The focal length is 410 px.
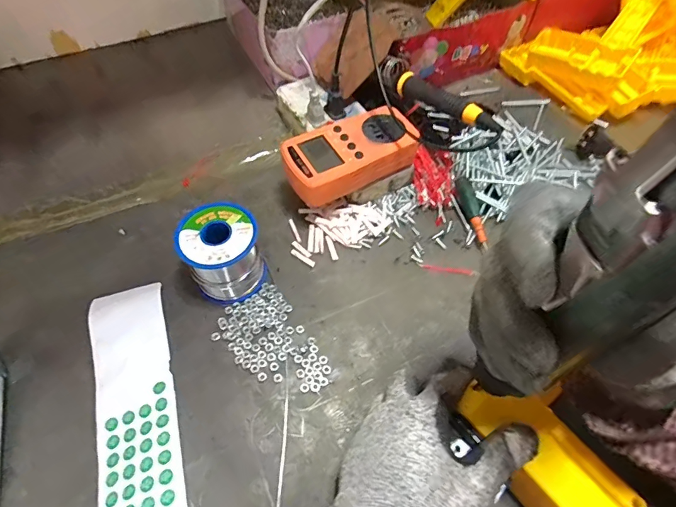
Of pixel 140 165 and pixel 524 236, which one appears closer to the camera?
pixel 524 236

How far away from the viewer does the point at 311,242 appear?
0.404 meters

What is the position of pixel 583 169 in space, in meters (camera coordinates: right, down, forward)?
(0.274, -0.094, 0.459)

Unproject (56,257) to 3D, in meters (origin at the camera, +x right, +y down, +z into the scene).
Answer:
(-0.272, 0.004, 0.399)

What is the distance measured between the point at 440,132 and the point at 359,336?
0.276 metres

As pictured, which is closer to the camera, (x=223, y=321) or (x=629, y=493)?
(x=629, y=493)

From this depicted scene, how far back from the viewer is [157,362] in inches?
13.09

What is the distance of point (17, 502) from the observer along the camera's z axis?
0.283 meters

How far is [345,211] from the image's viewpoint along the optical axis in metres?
0.416

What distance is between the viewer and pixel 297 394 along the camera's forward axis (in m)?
0.326

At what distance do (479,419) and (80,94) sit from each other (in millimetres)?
604

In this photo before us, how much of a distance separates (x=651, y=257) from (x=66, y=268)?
44.3cm

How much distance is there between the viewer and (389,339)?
0.354m

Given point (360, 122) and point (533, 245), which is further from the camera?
point (360, 122)

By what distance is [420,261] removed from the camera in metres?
0.395

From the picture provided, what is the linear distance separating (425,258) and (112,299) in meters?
0.289

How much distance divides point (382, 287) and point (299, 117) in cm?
22.1

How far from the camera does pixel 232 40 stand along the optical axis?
609 millimetres

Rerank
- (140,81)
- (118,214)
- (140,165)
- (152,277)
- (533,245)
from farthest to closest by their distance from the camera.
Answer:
(140,81) → (140,165) → (118,214) → (152,277) → (533,245)

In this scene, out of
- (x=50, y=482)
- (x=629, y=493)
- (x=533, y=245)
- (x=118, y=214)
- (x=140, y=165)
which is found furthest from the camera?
(x=140, y=165)

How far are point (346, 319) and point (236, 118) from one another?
30.6cm

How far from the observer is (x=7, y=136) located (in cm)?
50.3

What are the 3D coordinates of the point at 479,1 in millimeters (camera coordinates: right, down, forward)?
(205, -364, 596)
